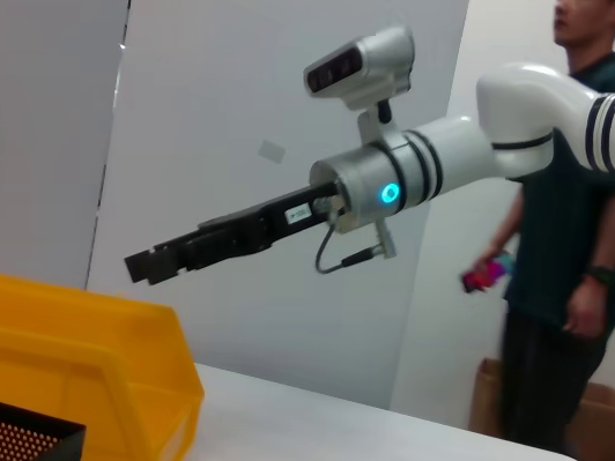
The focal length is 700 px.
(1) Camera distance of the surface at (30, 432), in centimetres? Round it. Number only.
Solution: 31
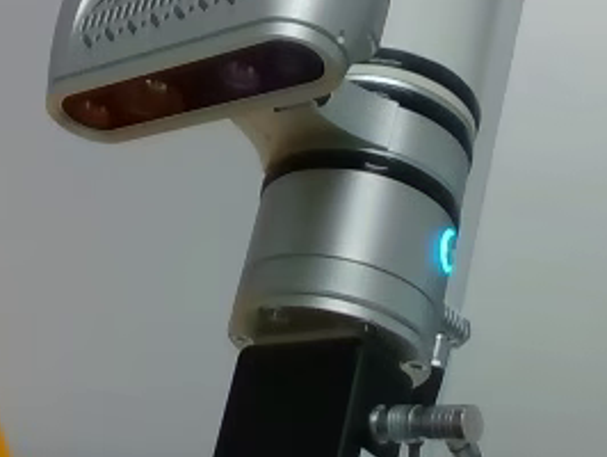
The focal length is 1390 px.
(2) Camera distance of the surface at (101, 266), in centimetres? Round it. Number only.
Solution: 87
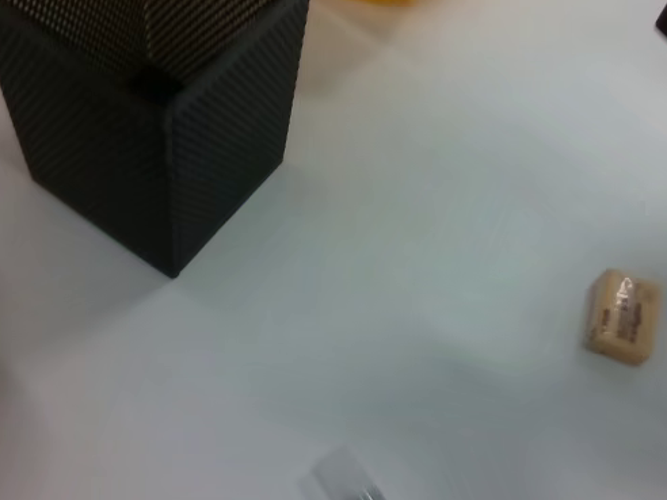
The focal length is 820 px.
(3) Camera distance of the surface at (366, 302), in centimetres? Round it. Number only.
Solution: 31
